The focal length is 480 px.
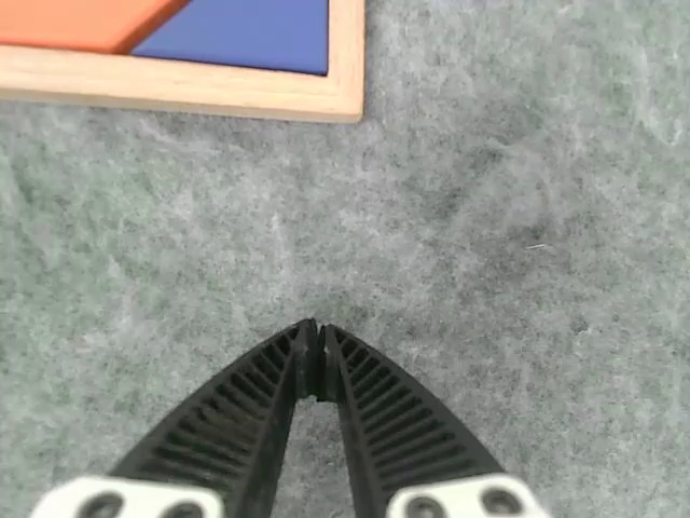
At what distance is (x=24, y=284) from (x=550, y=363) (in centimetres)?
14.4

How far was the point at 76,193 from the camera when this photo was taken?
123mm

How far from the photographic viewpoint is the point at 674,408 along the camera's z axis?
154 millimetres

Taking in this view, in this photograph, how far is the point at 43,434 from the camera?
0.118m

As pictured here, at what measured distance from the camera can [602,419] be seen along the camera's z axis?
0.149m

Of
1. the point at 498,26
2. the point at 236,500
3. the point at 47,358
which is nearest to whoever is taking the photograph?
the point at 236,500

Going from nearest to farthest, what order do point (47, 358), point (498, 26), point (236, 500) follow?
1. point (236, 500)
2. point (47, 358)
3. point (498, 26)

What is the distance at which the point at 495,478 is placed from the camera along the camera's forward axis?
7.6 centimetres

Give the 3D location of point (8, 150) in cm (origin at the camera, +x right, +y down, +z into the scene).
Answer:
(-8.6, -2.7, 12.0)

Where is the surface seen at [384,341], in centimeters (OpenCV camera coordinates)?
(0.8, 2.3, 13.7)

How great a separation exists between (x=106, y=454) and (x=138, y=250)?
0.168 feet

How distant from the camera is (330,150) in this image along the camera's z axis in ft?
0.449

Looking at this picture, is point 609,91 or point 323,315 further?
point 609,91

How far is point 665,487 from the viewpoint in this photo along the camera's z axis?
0.498 feet

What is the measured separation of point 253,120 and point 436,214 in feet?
0.189

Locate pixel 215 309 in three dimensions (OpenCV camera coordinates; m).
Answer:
(-0.037, 0.013, 0.128)

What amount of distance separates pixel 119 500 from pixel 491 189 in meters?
0.120

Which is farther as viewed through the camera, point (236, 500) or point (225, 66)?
point (225, 66)

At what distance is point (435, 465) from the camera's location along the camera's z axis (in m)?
0.082

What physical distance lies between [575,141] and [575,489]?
0.105 metres

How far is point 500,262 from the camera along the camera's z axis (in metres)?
0.145

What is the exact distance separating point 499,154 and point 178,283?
0.326 feet

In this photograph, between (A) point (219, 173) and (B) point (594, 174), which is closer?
(A) point (219, 173)
